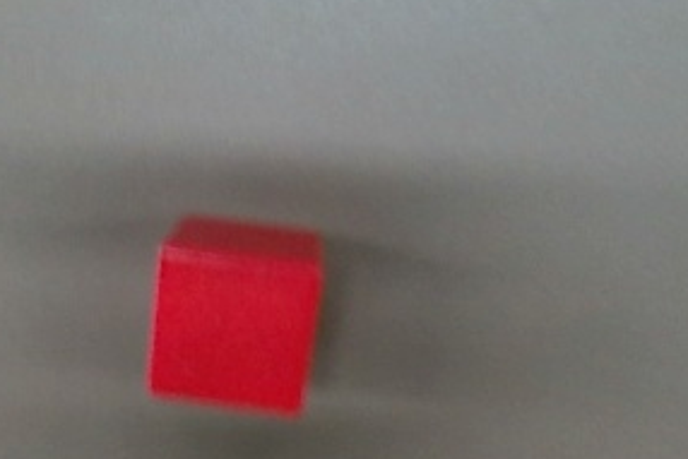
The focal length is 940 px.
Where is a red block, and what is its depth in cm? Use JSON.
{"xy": [241, 316], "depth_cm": 27.8}
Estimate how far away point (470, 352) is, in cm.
32.7
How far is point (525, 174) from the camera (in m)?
0.306
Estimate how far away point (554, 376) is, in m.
0.327
